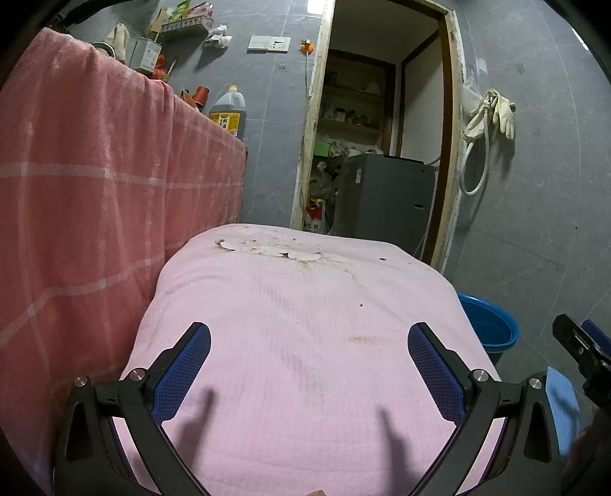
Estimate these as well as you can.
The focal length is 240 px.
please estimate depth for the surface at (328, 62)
Roughly 171.3cm.

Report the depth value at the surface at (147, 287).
Roughly 26.1cm.

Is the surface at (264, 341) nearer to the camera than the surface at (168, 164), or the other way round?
The surface at (264, 341).

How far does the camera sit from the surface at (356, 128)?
Roughly 195.8cm.

